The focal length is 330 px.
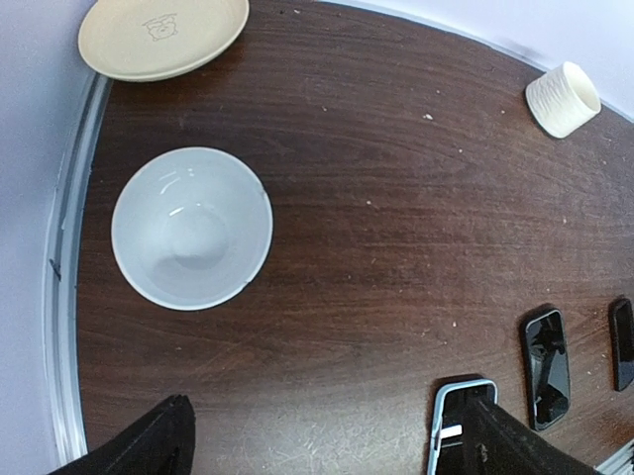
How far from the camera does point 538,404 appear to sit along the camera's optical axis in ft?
1.055

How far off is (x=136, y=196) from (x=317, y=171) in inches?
6.59

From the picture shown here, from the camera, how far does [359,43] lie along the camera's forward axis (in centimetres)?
35.9

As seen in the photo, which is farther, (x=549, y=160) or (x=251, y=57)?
(x=549, y=160)

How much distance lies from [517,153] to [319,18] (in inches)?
12.43

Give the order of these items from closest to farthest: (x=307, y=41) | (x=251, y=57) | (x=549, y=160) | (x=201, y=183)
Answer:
(x=201, y=183) → (x=251, y=57) → (x=307, y=41) → (x=549, y=160)

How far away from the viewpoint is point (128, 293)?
0.829 feet

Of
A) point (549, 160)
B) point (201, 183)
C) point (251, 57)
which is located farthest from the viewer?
point (549, 160)

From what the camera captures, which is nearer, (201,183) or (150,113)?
(201,183)

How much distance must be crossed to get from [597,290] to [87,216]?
659mm

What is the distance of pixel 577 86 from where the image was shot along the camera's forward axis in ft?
1.228

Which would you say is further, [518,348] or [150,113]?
[518,348]

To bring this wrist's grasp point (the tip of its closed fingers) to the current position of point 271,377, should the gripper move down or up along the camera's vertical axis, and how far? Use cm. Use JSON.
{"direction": "down", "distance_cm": 5.9}

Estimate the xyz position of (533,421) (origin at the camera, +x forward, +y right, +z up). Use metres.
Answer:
(0.319, 0.255, -0.214)

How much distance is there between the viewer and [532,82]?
43.8 centimetres

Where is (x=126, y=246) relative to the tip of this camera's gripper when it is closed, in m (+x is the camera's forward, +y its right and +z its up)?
(0.113, -0.141, 0.054)

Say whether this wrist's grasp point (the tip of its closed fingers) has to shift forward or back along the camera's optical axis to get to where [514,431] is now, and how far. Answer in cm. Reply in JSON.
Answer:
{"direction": "back", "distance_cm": 2.5}

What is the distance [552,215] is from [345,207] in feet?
0.997

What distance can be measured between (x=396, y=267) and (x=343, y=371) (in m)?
0.110

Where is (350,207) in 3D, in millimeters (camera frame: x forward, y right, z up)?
(315, 23, 38)

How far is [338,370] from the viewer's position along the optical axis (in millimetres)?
284

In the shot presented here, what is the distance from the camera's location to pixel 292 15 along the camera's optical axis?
13.63 inches

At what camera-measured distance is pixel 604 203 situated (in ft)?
1.430

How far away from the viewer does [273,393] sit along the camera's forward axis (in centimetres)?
26.8

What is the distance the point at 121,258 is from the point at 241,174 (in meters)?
0.105

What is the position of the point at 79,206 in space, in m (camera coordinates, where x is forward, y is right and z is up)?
(0.263, -0.240, 0.040)

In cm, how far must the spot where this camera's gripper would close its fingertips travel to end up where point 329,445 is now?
21.8
